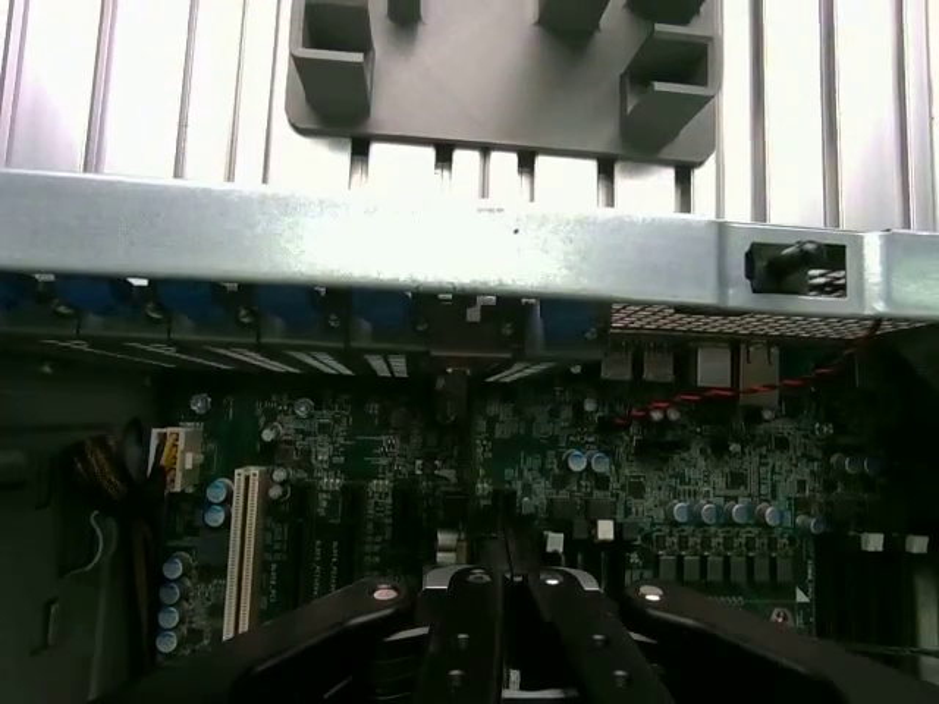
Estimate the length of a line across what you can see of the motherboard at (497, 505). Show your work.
Actual span ≈ 30.8 cm
Opposite edges: (164, 521), (877, 487)
Apparent span = sqrt((877 - 164)^2 + (521 - 487)^2) = 714 px
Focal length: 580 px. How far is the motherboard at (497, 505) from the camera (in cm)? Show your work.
Depth = focal length * actual span / apparent span = 580 * 30.8 / 714 = 25.0 cm
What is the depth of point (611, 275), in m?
0.100
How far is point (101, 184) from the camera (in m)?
0.094
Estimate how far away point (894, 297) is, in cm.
10.5
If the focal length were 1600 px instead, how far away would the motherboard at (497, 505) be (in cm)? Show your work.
Depth = focal length * actual span / apparent span = 1600 * 30.8 / 714 = 69.0 cm
